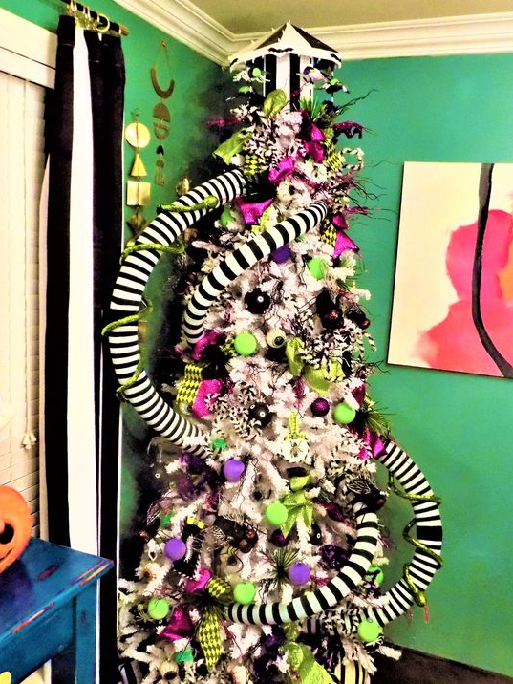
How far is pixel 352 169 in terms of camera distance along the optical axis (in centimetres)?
213

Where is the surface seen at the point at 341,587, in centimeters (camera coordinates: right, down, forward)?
(25, 72, 180)

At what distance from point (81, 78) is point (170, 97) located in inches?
24.4

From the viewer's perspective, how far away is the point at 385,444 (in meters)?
2.10

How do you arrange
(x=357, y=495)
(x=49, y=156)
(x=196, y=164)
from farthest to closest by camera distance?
(x=196, y=164), (x=357, y=495), (x=49, y=156)

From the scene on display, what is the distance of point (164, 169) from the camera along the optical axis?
220cm

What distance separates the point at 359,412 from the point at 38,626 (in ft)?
3.67

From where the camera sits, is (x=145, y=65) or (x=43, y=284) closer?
(x=43, y=284)

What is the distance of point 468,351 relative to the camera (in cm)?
229

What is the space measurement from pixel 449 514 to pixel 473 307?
0.82 m

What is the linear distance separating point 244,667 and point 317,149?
1585mm

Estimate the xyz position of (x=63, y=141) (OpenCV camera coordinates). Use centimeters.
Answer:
(-50, -52, 161)

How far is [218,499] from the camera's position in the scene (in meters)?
1.89

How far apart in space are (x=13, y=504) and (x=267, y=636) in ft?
3.02

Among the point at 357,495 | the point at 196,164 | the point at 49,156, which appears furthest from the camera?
the point at 196,164

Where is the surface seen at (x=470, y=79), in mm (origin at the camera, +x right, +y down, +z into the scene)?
(771, -944, 2212)

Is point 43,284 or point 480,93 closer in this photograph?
point 43,284

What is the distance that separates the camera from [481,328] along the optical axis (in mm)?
2267

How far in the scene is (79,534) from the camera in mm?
1733

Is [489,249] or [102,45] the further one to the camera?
[489,249]

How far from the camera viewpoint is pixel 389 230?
2.39 metres

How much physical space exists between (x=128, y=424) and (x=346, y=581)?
899 mm

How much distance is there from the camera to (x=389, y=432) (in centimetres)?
211
